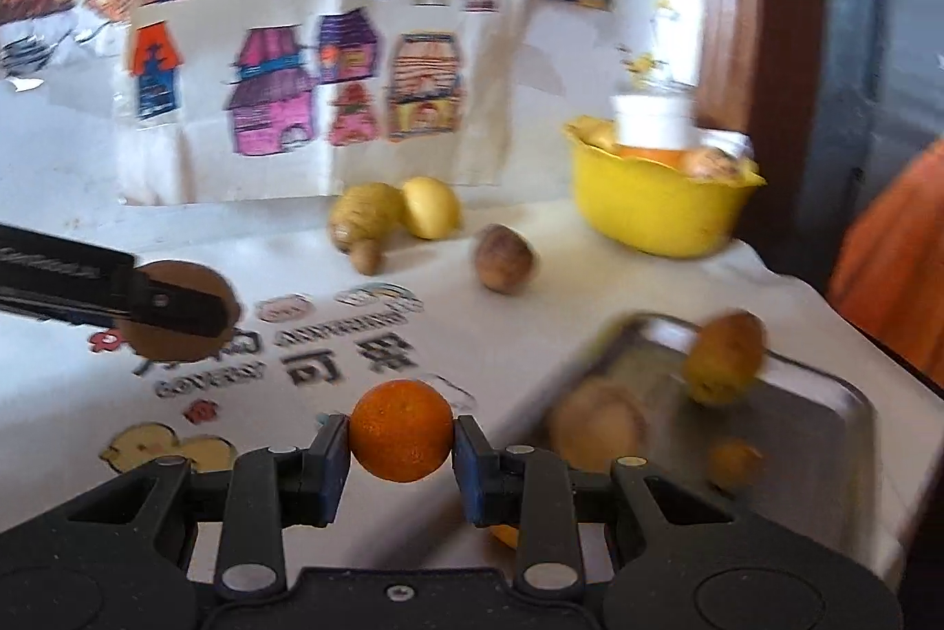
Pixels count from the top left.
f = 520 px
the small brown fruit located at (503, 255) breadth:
45 millimetres.
